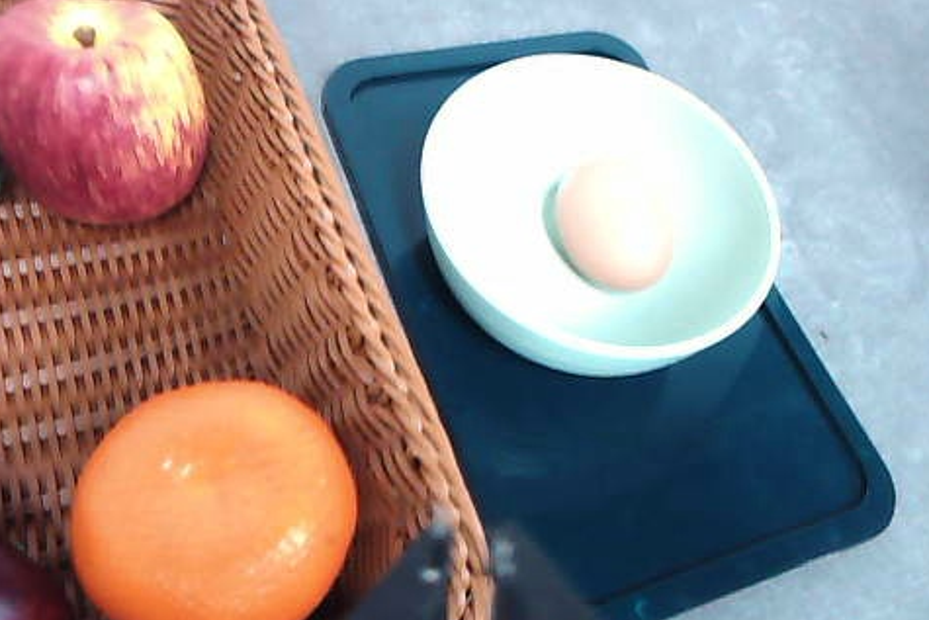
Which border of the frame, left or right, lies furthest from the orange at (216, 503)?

right

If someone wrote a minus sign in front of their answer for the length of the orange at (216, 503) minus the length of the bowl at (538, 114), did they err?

no

